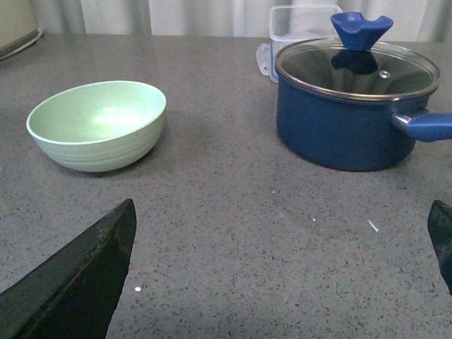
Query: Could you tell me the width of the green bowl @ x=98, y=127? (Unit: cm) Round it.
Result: 13 centimetres
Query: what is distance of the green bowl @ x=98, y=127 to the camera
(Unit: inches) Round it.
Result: 17 inches
